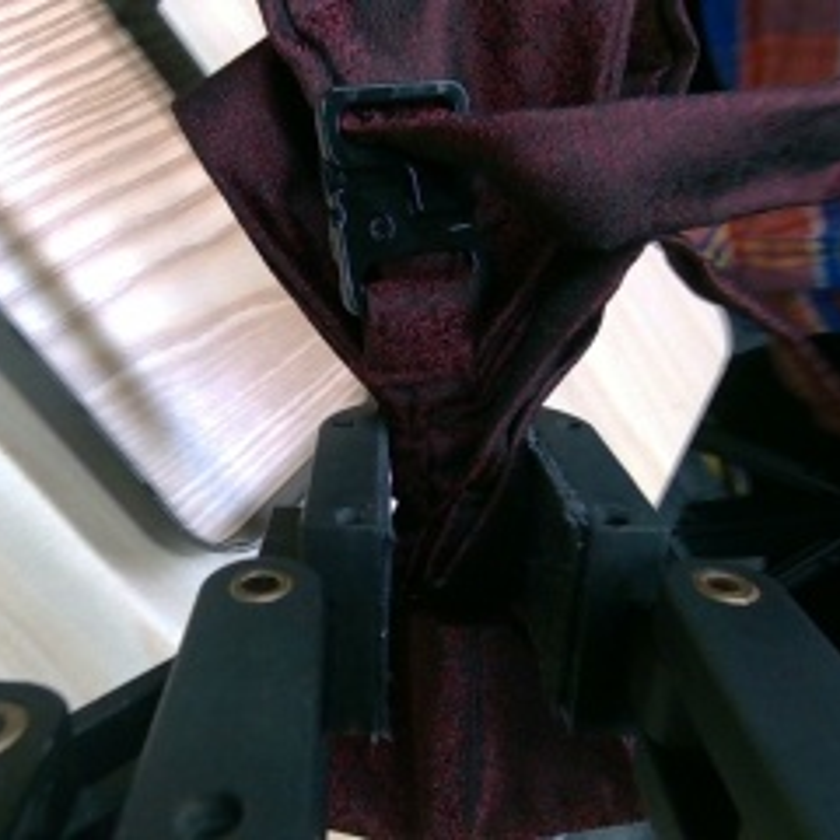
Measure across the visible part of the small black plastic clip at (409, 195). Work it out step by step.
Real size ≈ 1.7 cm
Endpoints: (326, 203), (462, 191)
Size in pixels = √((462 − 326)² + (203 − 191)²) = 137 px
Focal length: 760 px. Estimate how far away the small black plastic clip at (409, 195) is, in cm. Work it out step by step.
Depth = focal length × real size ÷ size in pixels = 760 × 1.7 ÷ 137 = 9.4 cm
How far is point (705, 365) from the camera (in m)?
0.41
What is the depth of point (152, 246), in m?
0.23
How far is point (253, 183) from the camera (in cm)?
9.9
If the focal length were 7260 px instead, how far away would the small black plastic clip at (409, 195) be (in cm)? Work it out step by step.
Depth = focal length × real size ÷ size in pixels = 7260 × 1.7 ÷ 137 = 90.1 cm
